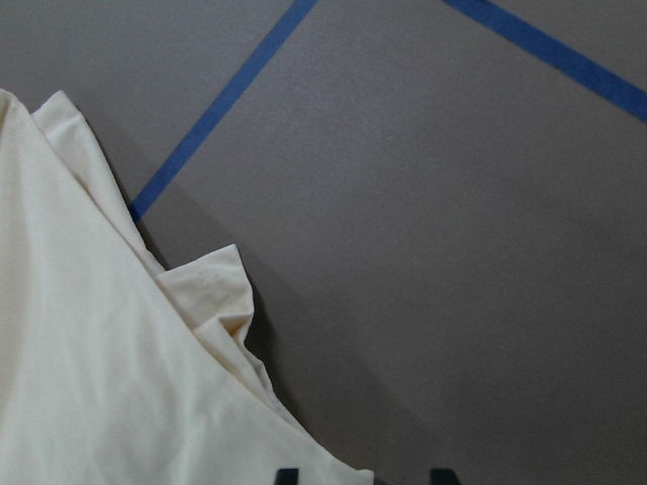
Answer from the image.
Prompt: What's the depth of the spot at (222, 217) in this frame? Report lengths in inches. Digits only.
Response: 8.6

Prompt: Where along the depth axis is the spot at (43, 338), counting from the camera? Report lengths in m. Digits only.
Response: 0.224

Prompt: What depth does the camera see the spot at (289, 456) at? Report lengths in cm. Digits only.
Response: 17.9

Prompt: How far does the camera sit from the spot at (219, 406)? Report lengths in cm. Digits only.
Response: 18.7

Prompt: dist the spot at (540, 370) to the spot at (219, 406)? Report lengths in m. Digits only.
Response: 0.123

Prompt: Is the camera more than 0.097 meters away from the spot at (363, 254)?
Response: Yes.

